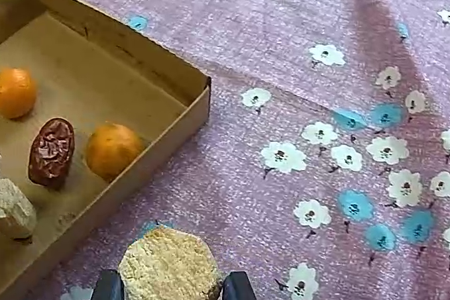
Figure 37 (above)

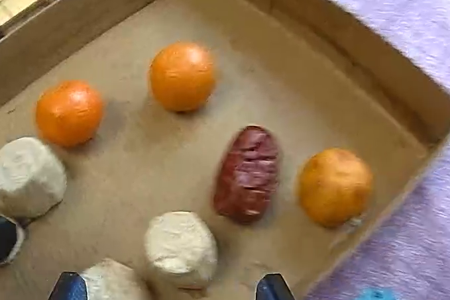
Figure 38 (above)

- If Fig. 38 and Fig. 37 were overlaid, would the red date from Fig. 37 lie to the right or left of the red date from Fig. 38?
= left
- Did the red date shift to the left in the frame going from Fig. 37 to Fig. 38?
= no
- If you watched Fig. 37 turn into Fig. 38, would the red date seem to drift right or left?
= right
